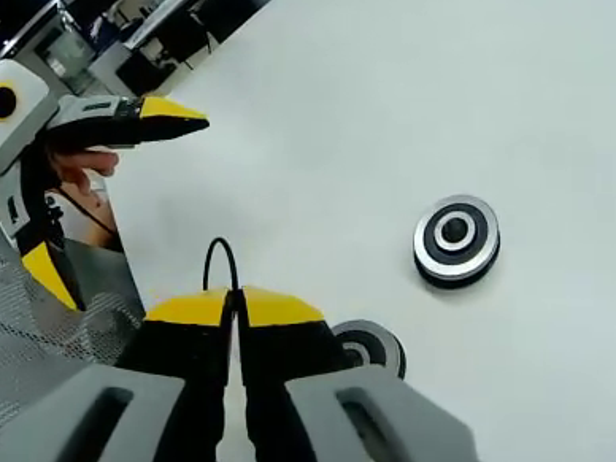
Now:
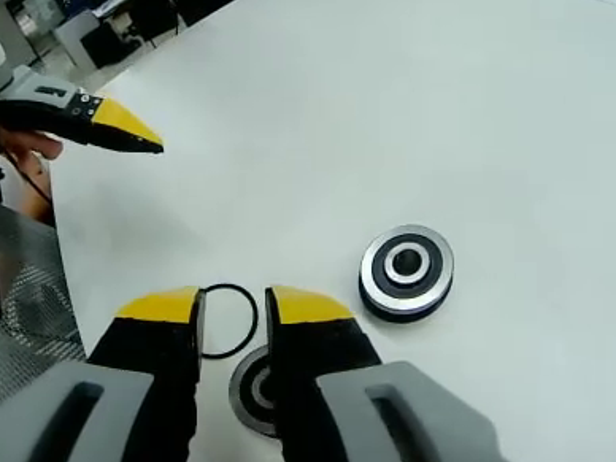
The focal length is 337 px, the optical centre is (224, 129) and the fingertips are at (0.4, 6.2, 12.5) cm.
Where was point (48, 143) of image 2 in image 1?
[103, 158]
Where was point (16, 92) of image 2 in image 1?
[65, 117]
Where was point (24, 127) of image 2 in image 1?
[78, 149]
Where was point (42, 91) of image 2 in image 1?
[88, 109]
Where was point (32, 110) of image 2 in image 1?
[83, 125]
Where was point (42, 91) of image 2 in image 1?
[88, 109]
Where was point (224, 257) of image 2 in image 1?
[287, 250]
